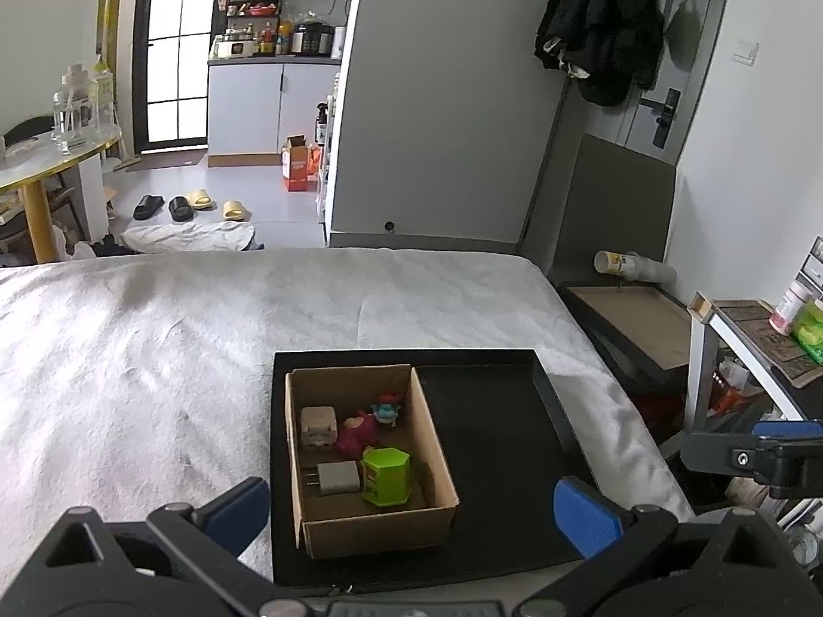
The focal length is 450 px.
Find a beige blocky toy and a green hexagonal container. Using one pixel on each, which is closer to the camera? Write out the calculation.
Beige blocky toy: at (317, 427), depth ≈ 50.2 cm
Green hexagonal container: at (387, 475), depth ≈ 45.6 cm
Depths: 45.6 < 50.2
Closer to the camera: green hexagonal container
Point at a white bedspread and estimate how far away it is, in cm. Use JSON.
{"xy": [120, 364], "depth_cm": 59.4}
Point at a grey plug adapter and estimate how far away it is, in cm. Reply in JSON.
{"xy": [337, 478], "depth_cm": 48.8}
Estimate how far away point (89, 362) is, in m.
0.583
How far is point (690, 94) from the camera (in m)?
0.923
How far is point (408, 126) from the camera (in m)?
1.587
